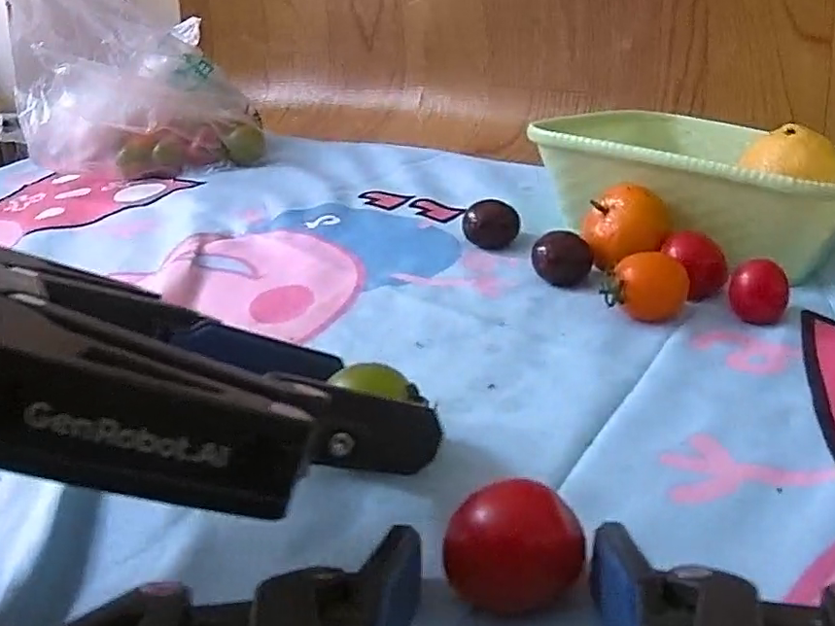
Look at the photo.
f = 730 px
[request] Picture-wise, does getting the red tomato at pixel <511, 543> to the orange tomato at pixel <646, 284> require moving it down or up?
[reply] up
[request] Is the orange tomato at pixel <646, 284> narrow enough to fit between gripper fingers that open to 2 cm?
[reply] No.
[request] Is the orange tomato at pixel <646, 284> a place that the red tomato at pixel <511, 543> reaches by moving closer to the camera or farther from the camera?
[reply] farther
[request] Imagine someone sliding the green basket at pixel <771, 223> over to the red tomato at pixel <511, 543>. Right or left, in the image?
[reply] left
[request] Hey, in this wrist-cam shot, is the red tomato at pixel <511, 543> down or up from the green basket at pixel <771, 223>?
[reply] down
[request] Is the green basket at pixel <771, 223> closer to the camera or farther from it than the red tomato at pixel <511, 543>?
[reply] farther
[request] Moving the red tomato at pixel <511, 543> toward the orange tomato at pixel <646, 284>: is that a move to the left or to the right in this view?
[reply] right
